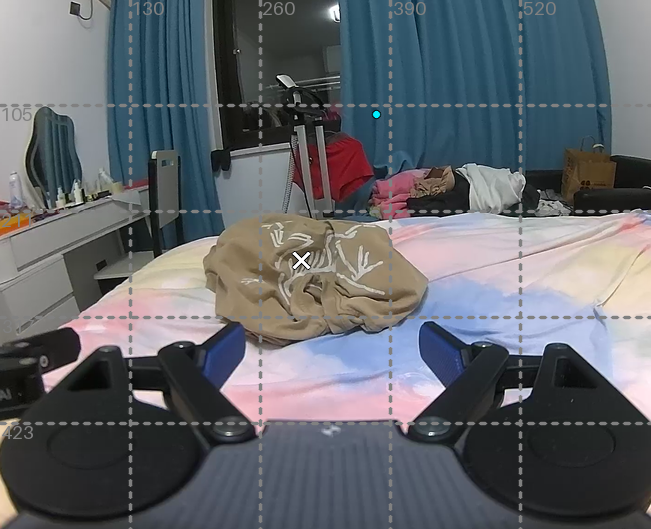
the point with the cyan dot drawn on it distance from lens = 164 centimetres
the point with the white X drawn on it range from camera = 48 centimetres
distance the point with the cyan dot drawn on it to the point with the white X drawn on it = 142 centimetres
